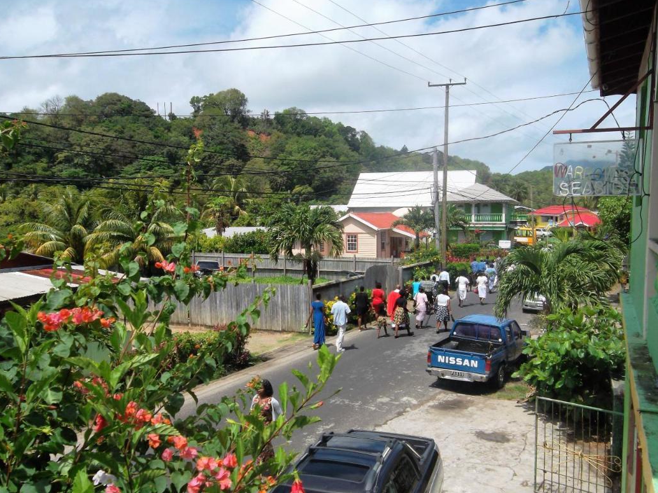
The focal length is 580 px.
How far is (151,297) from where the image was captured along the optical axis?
311cm

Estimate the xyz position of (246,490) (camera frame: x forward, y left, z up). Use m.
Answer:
(2.22, 0.32, -0.94)

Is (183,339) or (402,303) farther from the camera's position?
(402,303)

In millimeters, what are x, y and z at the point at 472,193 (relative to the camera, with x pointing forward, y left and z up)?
(53445, -13317, 4962)

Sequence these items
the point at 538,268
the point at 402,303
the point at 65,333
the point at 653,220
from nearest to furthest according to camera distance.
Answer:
the point at 65,333 < the point at 653,220 < the point at 538,268 < the point at 402,303

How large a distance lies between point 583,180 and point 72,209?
2565cm

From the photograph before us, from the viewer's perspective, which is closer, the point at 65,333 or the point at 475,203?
the point at 65,333

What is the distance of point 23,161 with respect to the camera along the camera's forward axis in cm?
3183

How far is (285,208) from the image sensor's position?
73.8ft

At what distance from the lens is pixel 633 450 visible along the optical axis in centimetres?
488

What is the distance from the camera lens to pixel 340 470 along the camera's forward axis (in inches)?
224

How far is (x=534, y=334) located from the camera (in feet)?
55.4

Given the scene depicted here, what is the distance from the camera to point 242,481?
221cm

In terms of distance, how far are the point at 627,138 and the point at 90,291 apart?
4.98 meters

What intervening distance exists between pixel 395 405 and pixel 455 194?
1689 inches

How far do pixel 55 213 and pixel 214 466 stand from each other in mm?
27181

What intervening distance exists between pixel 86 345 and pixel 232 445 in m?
0.84

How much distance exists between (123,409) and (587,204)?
20.9 meters

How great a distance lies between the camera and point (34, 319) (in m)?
2.45

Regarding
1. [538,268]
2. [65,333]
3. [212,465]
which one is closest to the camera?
[212,465]

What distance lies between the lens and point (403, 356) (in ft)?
50.0

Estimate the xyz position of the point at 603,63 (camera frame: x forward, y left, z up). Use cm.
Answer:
(668, -319, 213)

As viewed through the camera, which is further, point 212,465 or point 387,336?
point 387,336
